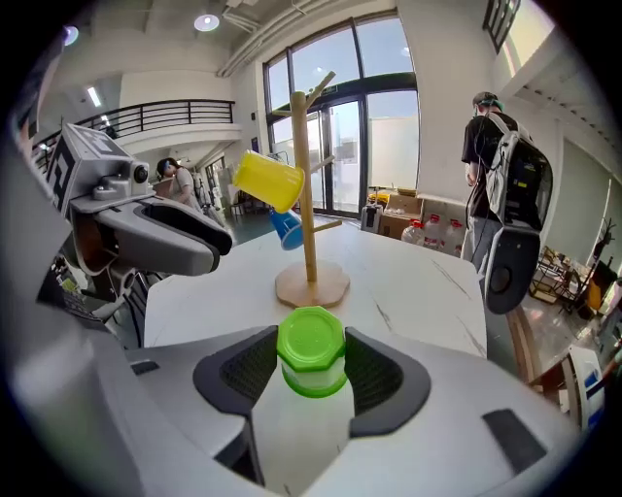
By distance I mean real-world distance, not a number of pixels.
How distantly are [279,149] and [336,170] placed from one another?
5.669ft

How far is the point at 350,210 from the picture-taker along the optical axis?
300.0 centimetres

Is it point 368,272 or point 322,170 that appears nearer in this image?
point 368,272

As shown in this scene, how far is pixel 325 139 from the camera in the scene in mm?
2543

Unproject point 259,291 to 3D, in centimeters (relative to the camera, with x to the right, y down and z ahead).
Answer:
(-11.5, 8.7, 29.8)

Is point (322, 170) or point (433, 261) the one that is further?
point (322, 170)

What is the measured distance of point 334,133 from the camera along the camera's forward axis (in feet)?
7.884

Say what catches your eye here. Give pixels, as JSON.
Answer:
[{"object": "tree", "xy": [304, 176]}, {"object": "green cup", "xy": [311, 349]}, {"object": "backpack", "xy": [505, 164]}]

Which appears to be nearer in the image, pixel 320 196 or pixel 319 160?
pixel 319 160

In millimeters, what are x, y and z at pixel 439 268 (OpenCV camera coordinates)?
(336, 45, 315)

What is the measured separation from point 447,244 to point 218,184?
643.0cm

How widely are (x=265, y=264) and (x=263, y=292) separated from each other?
113 millimetres

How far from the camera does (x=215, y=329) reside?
0.697ft

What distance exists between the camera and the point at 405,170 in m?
2.041

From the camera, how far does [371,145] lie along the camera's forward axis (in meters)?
2.181

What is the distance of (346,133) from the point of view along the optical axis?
2288mm

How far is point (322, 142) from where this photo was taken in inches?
102.43

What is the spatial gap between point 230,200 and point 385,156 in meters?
4.481
